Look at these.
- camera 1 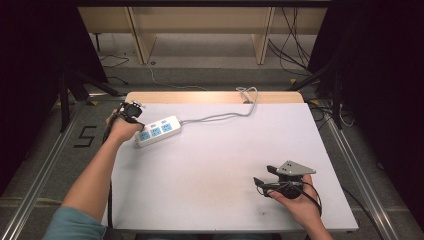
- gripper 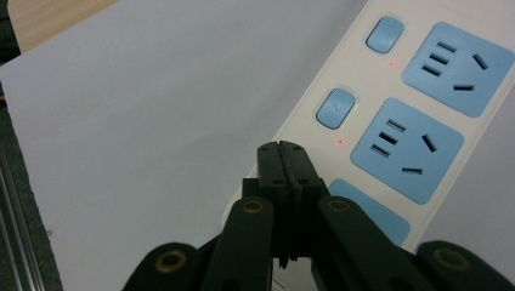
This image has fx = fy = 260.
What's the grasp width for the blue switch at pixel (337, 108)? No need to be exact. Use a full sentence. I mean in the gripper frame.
The blue switch at pixel (337, 108) is approximately 1 cm in width.
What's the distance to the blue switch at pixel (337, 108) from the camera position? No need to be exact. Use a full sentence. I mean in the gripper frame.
Measured from the camera, the blue switch at pixel (337, 108) is 11 cm away.
